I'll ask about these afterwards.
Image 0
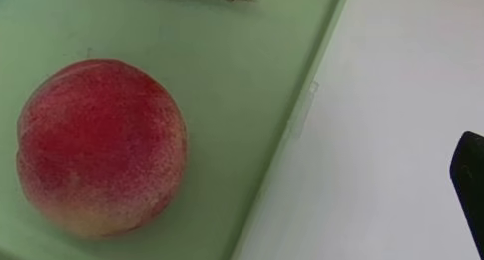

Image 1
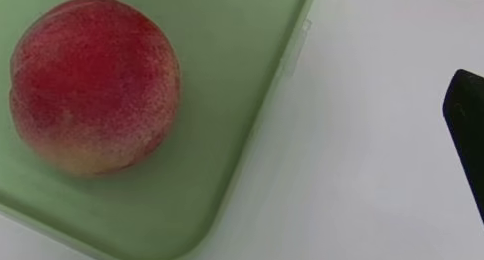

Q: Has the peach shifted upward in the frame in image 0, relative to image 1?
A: No.
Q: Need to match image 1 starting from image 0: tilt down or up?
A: Down.
